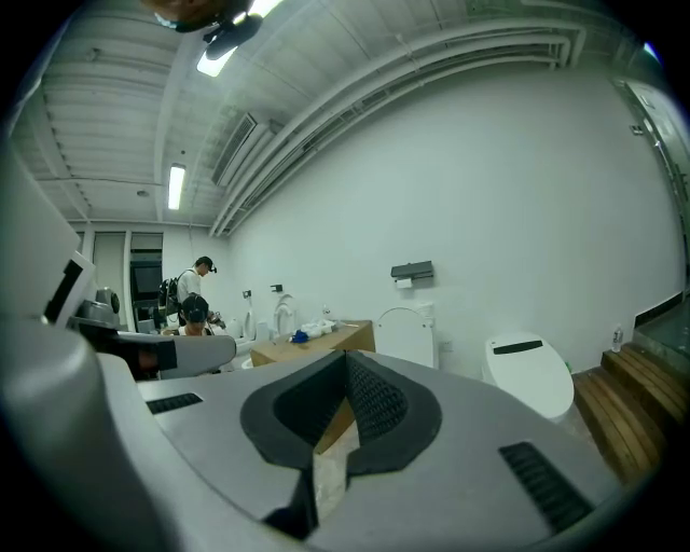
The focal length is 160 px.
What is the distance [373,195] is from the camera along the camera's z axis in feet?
4.170

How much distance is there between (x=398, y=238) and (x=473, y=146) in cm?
88.2

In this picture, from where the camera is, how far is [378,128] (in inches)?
46.61

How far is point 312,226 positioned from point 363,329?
45.56 inches

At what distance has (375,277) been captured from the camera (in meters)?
1.308

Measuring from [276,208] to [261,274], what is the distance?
3.508 ft

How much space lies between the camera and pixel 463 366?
0.928m

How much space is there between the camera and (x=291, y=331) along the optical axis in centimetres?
151.0

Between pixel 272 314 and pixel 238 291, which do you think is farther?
pixel 238 291

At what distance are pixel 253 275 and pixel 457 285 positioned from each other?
114.59 inches

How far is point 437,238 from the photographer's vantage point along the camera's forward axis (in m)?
1.018

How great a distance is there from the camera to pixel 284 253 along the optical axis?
2050 millimetres

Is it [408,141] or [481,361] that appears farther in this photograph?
[408,141]

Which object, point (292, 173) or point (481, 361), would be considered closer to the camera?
point (481, 361)

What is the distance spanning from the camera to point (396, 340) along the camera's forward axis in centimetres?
91.7

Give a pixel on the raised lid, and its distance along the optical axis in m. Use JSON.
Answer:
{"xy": [408, 334], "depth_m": 0.874}

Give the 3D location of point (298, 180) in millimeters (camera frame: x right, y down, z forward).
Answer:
(-597, -1103, 1828)

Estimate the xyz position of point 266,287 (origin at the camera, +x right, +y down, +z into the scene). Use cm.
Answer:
(-123.4, 26.9, 237.9)
